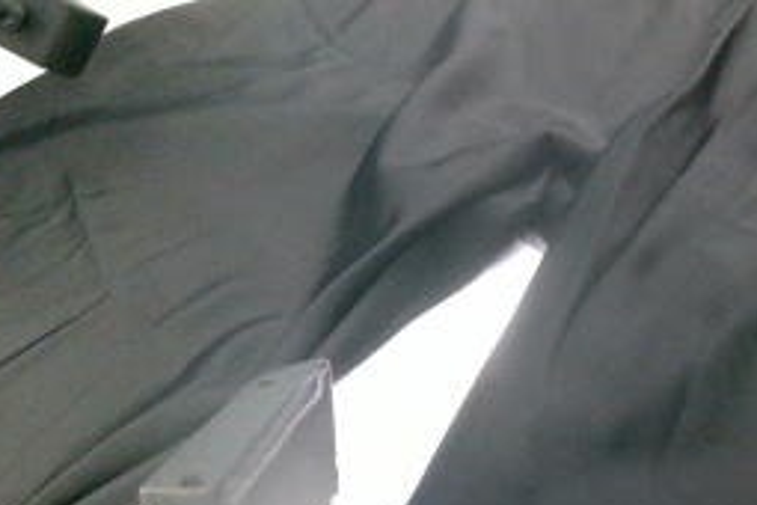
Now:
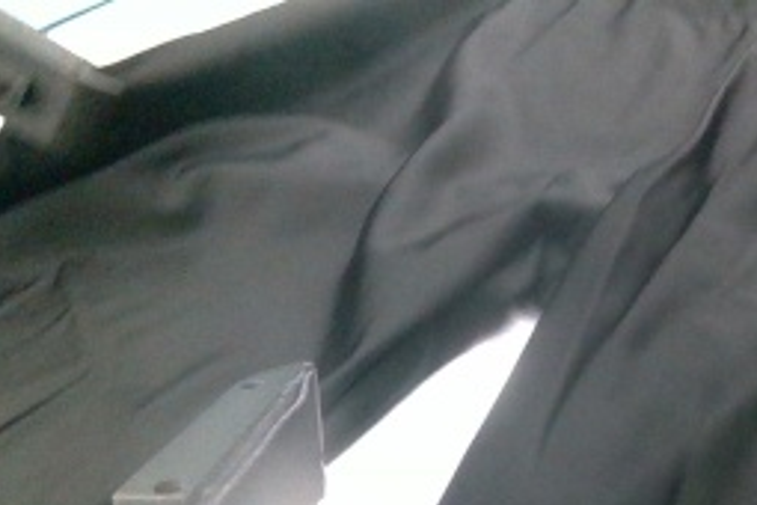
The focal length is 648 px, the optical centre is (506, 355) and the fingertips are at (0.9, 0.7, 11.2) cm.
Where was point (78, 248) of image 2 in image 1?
[89, 180]
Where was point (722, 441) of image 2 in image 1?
[725, 355]
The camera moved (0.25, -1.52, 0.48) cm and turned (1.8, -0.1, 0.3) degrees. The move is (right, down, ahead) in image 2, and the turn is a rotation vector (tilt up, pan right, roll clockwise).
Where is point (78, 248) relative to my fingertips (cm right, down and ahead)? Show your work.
In image 1: (89, 180)
Lens distortion: small
With the camera's turn undone = (89, 180) rotated by (-1.8, 0.1, -0.3) degrees = (93, 204)
Shift in y = 204 − 248 = -44 px
Pixels from centre = 204 − 355 = -151 px
Depth = (focal length × move down − pixels from centre × move ahead) ÷ shift = (648 × (-1.52) − (-151) × 0.48) ÷ (-44) = (-984.96 − (-72.48)) ÷ (-44) = -912.48 ÷ (-44) = 20.7 cm
Right of the camera ≈ -13.8 cm
Down from the camera ≈ -3.5 cm
Offset = (right, down, depth) − fingertips = (-13.8, -3.5, 20.7) − (0.9, 0.7, 11.2) = (-14.7, -4.2, 9.5) cm
Would the fingertips close on that exact spot? no
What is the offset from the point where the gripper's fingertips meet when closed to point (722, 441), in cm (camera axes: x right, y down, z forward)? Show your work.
In image 1: (725, 355)
Lens distortion: small
With the camera's turn undone = (725, 355) rotated by (-1.8, 0.1, -0.3) degrees = (726, 374)
Shift in y = 374 − 441 = -67 px
Pixels from centre = 374 − 355 = 19 px
Depth = (focal length × move down − pixels from centre × move ahead) ÷ shift = (648 × (-1.52) − 19 × 0.48) ÷ (-67) = (-984.96 − 9.12) ÷ (-67) = -994.08 ÷ (-67) = 14.8 cm
Right of the camera = (x − centre x) × depth ÷ focal length = (722 − 506) × 14.8 ÷ 648 = 4.9 cm
Down from the camera = (y − centre y) × depth ÷ focal length = (441 − 355) × 14.8 ÷ 648 = 2.0 cm
Offset = (right, down, depth) − fingertips = (4.9, 2.0, 14.8) − (0.9, 0.7, 11.2) = (4.0, 1.3, 3.6) cm
Would the fingertips close on that exact spot? no
